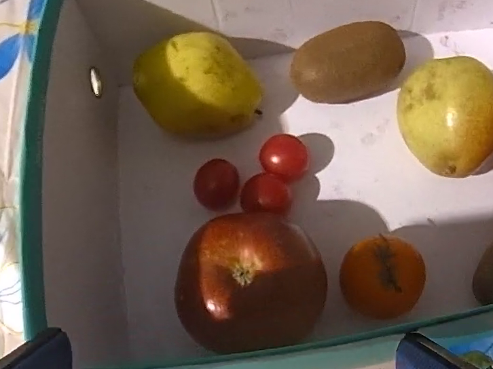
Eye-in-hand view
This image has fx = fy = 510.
If the robot picked up the small orange at (x=384, y=275), it would carry it to the yellow pear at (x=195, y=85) by moving it to the left in the frame.
To place the red apple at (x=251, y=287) at the small orange at (x=384, y=275), the robot would have to move it horizontally to the right in the image.
For the red apple versus the yellow pear in the camera frame, the vertical direction is down.
